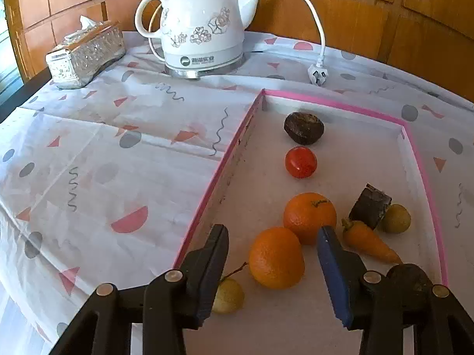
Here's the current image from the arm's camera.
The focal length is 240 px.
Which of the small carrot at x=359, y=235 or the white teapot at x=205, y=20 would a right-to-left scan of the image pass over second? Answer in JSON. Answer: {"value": "the white teapot"}
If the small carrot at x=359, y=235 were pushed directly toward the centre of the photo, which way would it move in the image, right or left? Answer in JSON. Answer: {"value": "left"}
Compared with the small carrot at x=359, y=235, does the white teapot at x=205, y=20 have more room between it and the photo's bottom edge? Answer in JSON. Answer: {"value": "yes"}
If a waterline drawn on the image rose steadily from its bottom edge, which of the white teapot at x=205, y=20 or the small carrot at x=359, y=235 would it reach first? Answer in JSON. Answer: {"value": "the small carrot"}
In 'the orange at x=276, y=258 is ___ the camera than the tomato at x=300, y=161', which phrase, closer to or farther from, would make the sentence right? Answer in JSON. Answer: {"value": "closer to"}
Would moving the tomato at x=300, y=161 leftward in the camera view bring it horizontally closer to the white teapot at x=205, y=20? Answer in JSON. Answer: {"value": "yes"}
